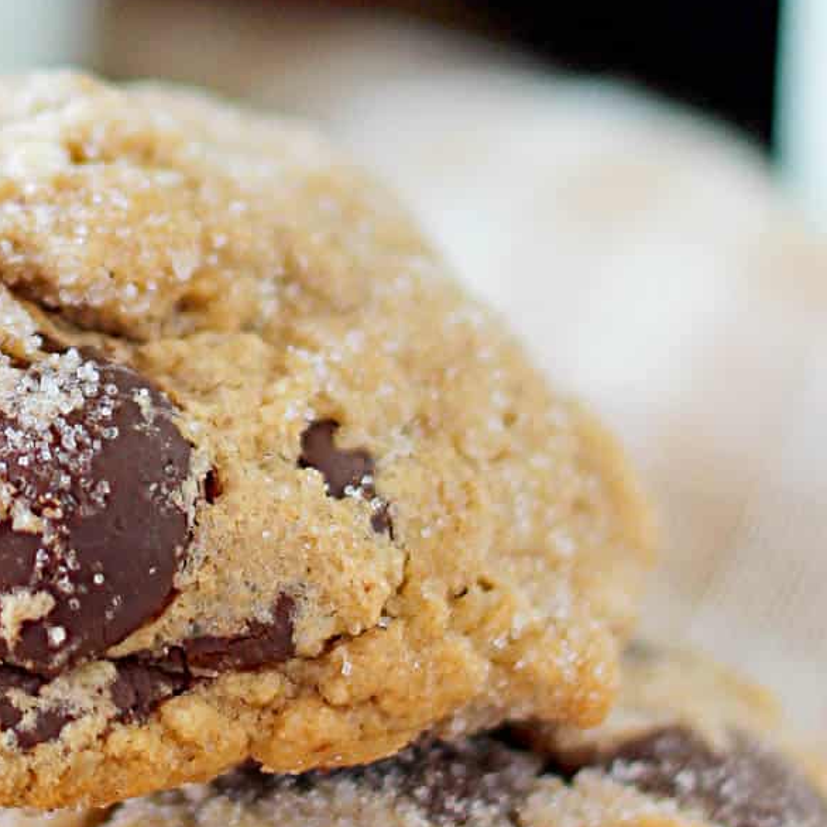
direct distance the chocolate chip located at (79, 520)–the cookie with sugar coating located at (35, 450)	0.4 centimetres
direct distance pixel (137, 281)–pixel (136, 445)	1.4 centimetres
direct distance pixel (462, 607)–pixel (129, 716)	2.0 centimetres
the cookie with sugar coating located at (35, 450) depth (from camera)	20.5 centimetres
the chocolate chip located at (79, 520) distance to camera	20.3 centimetres
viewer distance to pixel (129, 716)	20.5 centimetres
